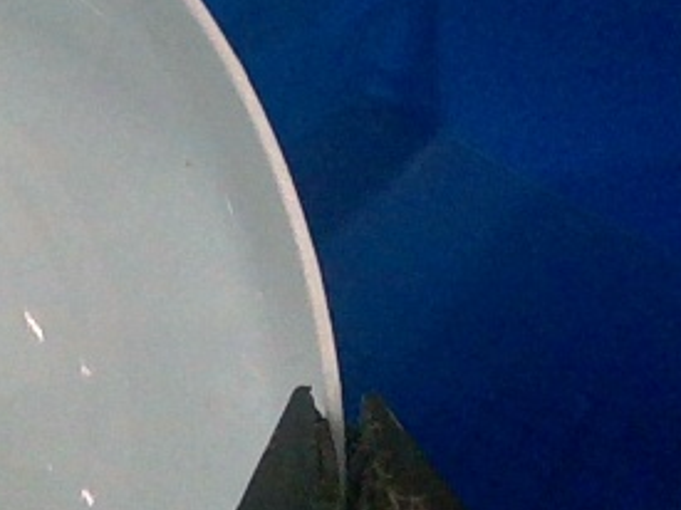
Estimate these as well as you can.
Query: Taking 6 centimeters as the threshold, is point x=221, y=125 beyond it from the camera? (yes/no)
Result: yes
Query: Distance of point x=674, y=273 from the lens?
Result: 64.1 centimeters
Query: Work out how far point x=50, y=186 is from the camera's viewpoint.
Result: 12.7 centimeters
Query: How far does point x=159, y=132 sit from point x=565, y=380?
Result: 45.9 centimeters
